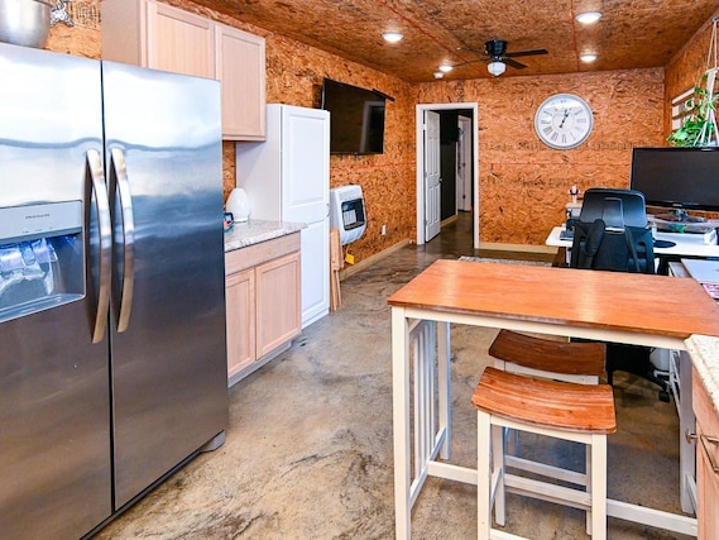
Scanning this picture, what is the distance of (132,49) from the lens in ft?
9.60

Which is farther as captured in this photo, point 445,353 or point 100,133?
point 445,353

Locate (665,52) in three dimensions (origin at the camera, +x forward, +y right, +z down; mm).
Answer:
(5776, 3108, -2209)

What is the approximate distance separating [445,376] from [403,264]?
181 inches

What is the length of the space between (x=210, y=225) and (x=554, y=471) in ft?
5.60

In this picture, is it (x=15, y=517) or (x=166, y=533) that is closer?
(x=15, y=517)

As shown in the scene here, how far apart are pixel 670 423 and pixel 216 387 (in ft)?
7.46

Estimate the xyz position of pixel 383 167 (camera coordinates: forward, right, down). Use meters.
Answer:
(7.29, 0.31, -1.31)

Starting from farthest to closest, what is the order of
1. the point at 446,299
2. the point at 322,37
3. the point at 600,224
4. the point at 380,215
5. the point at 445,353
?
the point at 380,215, the point at 322,37, the point at 600,224, the point at 445,353, the point at 446,299

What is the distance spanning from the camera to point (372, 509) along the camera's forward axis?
219 centimetres

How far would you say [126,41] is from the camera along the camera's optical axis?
2.94m

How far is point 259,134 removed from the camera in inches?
155

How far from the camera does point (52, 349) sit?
1.76 meters

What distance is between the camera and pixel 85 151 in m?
1.82

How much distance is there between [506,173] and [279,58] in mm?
4039

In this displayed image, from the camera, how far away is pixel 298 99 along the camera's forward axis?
5104 mm

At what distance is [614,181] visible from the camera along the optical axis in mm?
7249

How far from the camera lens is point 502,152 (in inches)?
305

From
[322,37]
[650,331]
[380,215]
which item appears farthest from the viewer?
[380,215]

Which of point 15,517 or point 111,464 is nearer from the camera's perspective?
point 15,517

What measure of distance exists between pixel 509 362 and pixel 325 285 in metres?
2.86

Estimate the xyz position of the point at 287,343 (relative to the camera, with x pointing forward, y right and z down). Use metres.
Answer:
(3.96, -0.50, 0.51)

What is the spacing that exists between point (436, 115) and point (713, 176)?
5723 mm
